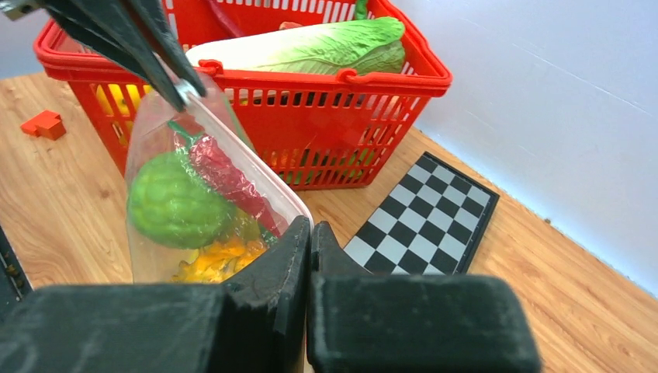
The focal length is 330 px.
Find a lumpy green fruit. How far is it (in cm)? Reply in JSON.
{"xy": [179, 213], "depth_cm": 20.7}
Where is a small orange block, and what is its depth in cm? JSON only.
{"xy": [44, 126], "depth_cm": 51.4}
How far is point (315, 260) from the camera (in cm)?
9.7
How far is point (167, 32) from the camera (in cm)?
17.5
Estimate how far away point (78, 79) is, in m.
0.30
